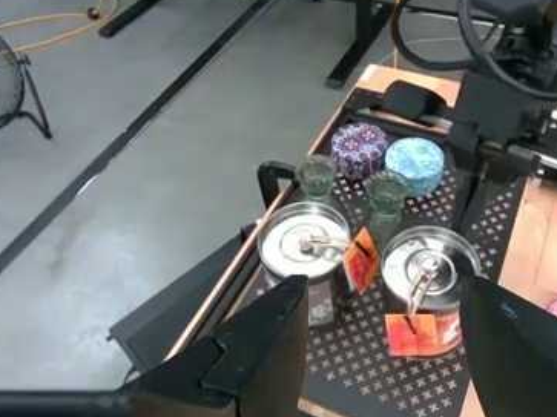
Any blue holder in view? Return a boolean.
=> True
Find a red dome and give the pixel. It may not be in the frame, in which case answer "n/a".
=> n/a
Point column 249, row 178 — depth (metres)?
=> 1.95
